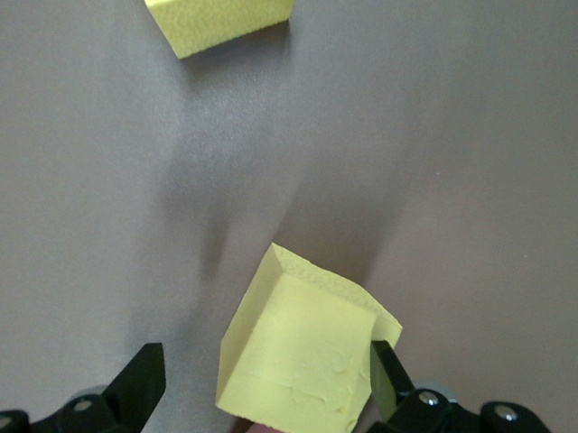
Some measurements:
Guess how far the surface at x=193, y=59 is from the lens. Roughly 17.3 cm from the viewpoint.
Guess how far the surface at x=168, y=382 is from the lens. Roughly 19.6 cm from the viewpoint.
Guess how far the surface at x=343, y=301 is from the lens. Roughly 14.0 cm from the viewpoint.
